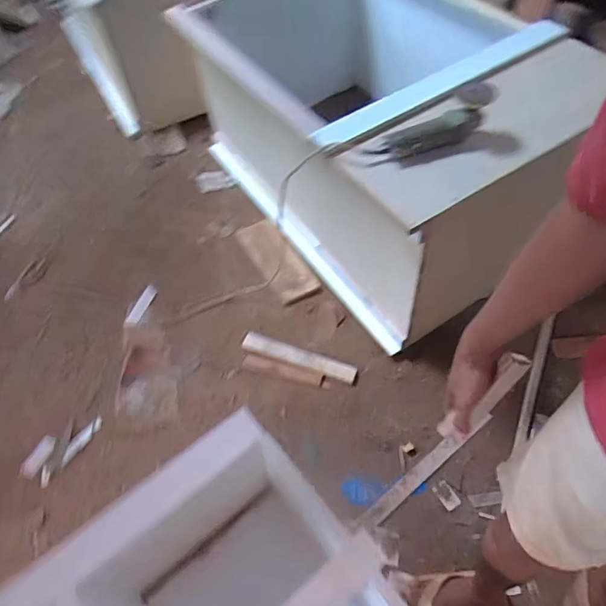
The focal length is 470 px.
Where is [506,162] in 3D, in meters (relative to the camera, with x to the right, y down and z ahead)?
(0.477, -0.329, 1.099)

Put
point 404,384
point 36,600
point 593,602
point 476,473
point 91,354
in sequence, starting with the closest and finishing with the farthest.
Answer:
point 36,600 → point 593,602 → point 476,473 → point 404,384 → point 91,354

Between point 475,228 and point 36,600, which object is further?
point 475,228

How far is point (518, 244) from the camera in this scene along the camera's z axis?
4.498 feet

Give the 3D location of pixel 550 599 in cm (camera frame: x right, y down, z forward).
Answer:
(57.4, 68.8, 108.7)

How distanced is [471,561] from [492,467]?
256 millimetres

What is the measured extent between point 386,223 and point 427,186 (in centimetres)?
14.2

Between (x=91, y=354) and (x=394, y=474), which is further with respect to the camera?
(x=91, y=354)

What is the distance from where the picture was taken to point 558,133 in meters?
1.11

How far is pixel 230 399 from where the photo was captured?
145.4cm

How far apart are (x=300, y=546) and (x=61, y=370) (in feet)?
3.31

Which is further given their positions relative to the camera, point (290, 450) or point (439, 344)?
point (439, 344)

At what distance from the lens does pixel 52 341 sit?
1664 millimetres

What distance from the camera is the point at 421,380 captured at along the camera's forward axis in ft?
4.83

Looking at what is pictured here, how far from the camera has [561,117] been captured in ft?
3.70

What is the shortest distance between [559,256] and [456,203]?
24.07 inches

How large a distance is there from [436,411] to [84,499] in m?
1.04

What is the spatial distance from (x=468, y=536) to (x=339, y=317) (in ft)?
2.42

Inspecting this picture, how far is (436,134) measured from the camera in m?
1.10

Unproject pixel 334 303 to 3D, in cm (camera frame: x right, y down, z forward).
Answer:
(10.9, 0.1, 164.7)

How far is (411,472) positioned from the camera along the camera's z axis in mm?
1323

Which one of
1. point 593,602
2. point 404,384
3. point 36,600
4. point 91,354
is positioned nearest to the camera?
point 36,600

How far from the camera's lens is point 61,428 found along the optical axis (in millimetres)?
1579
